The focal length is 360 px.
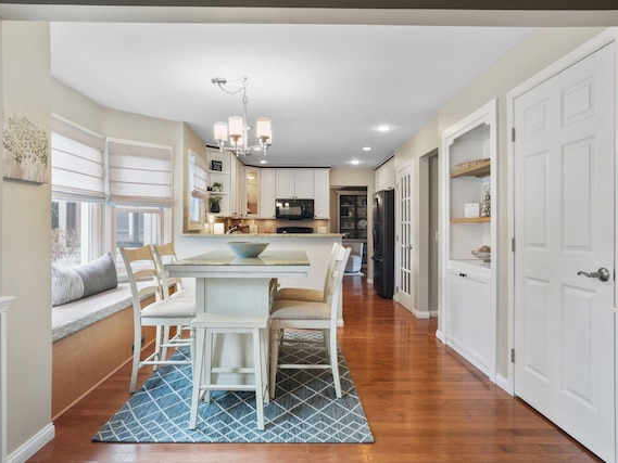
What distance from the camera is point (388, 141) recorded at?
5.18 metres

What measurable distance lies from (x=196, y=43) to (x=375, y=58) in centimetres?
124

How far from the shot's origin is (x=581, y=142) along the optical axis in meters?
1.94

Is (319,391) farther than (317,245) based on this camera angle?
No

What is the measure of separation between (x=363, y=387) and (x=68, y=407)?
1.92 metres

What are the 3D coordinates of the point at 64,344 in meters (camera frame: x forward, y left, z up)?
(2.20, 1.51, -0.70)

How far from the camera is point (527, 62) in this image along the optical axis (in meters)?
2.38

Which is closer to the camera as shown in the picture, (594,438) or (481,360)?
(594,438)

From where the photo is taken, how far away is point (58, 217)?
3126 millimetres

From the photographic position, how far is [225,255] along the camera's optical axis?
280cm

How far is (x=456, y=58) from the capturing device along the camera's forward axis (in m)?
2.63

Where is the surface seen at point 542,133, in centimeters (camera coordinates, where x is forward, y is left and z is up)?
(223, -140, 59)

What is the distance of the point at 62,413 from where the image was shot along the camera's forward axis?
2.15 meters

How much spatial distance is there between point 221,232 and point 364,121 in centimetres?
282

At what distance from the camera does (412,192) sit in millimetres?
4883

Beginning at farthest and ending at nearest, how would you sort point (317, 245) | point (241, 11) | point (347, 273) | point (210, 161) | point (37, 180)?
point (347, 273) → point (210, 161) → point (317, 245) → point (37, 180) → point (241, 11)

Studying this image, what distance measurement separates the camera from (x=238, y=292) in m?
2.25

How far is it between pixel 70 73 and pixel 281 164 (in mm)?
4318

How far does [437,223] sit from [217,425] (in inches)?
144

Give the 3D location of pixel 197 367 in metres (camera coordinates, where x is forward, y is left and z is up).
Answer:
(1.99, 0.62, -0.75)

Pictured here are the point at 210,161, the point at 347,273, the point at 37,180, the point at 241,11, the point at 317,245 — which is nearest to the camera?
the point at 241,11

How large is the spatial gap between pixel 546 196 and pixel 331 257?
1.42m

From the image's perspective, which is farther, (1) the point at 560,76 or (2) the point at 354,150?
(2) the point at 354,150
